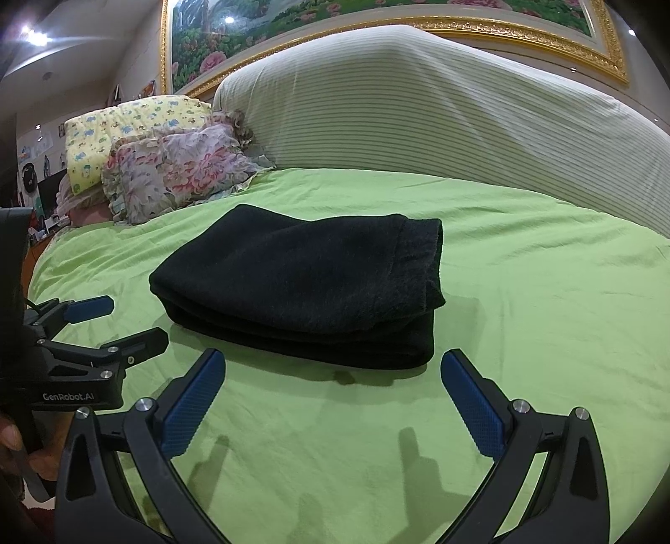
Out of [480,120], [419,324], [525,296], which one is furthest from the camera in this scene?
[480,120]

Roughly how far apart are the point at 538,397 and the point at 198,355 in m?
0.26

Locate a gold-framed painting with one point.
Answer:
[377,13]

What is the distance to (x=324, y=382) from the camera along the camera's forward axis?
168 mm

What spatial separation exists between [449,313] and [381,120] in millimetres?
407

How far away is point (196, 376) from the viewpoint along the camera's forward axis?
8.4 centimetres

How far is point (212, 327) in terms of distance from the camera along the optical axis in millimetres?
195

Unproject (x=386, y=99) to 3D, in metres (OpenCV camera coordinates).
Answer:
(0.102, -0.345, 0.400)

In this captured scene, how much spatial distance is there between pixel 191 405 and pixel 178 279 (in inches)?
5.34

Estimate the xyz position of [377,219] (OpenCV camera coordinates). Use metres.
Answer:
(0.037, -0.049, 0.210)

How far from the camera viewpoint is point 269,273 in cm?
18.6

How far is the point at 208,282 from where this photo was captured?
0.18 meters

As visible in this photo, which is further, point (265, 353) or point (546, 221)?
point (546, 221)

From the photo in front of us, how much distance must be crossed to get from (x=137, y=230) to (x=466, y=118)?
2.272ft

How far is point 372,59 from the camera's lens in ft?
1.19

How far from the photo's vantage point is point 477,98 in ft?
1.05

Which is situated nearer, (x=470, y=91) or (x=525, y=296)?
(x=525, y=296)

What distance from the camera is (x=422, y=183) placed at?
16.39 inches
